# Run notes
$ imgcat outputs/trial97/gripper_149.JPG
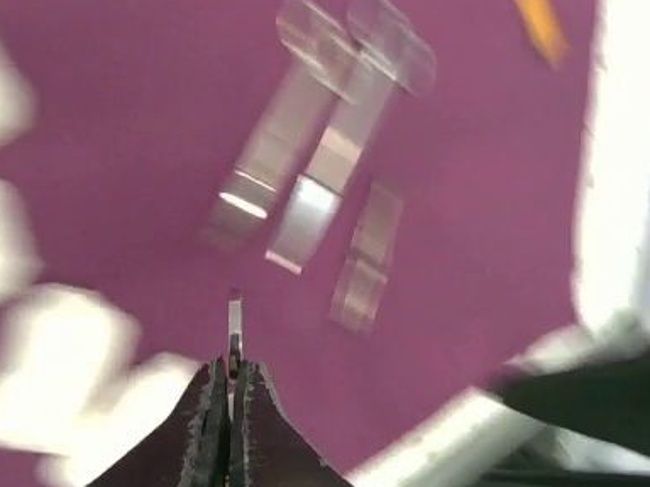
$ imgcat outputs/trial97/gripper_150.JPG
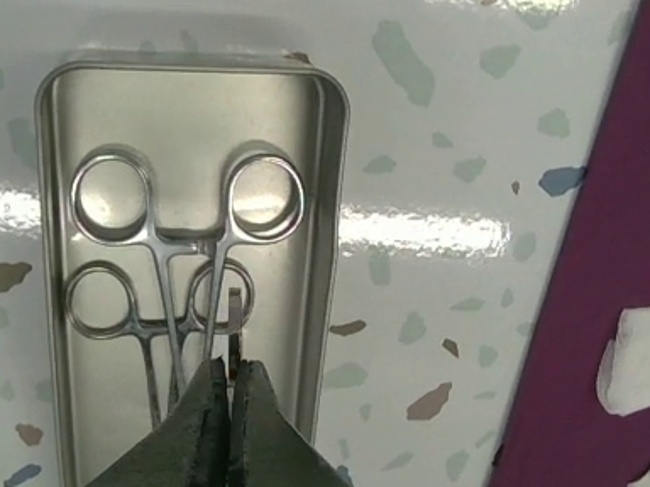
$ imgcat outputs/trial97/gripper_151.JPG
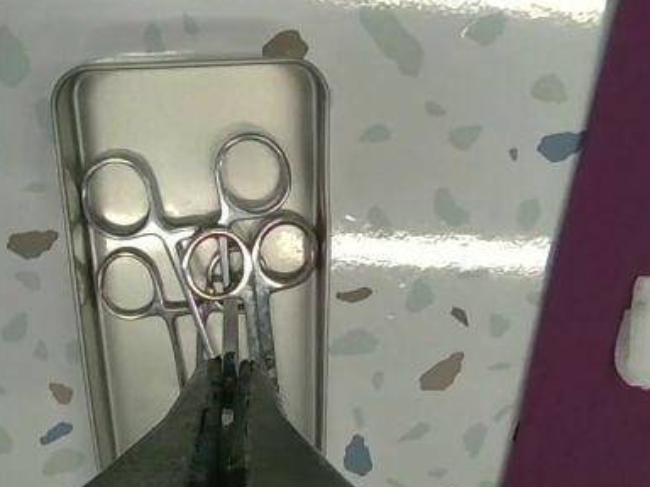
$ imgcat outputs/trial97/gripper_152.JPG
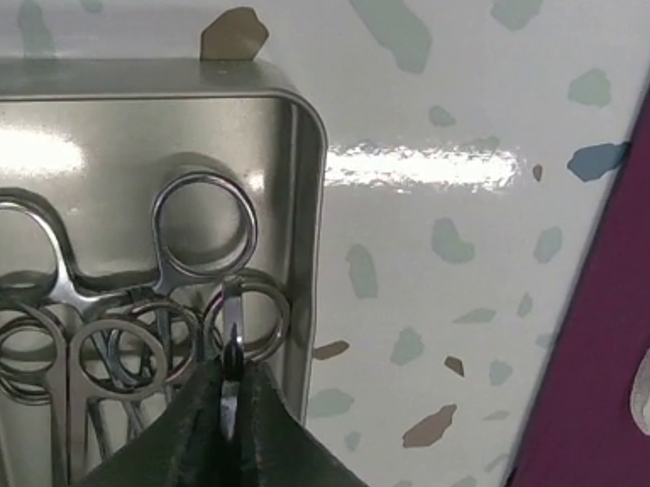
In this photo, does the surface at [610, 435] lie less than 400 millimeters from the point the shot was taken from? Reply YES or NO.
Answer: YES
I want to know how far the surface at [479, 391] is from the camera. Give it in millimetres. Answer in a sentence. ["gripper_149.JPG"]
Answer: The image puts the surface at [479, 391] at a depth of 569 millimeters.
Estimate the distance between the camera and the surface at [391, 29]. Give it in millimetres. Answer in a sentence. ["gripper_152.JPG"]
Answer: The depth of the surface at [391, 29] is 163 millimeters.
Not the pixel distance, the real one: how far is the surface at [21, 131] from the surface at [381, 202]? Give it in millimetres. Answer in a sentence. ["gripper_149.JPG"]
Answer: From the surface at [21, 131] to the surface at [381, 202] it is 229 millimeters.
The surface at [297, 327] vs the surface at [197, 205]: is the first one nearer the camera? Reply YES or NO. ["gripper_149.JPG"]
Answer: NO
